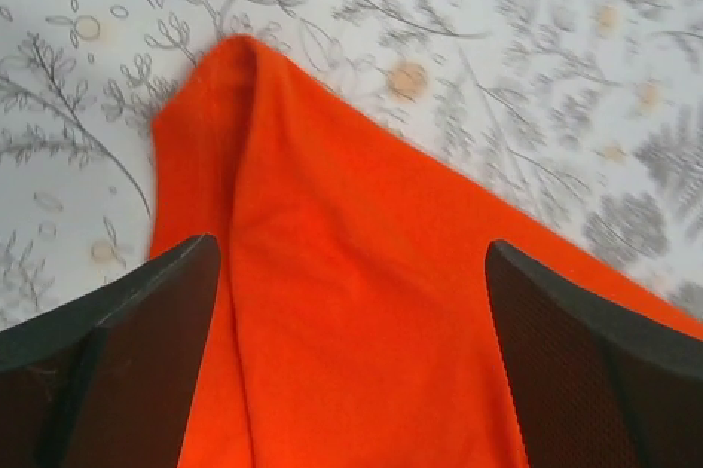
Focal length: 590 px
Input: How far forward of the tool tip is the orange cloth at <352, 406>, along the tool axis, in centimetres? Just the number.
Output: 1.6
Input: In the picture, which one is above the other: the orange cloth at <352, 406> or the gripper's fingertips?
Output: the gripper's fingertips
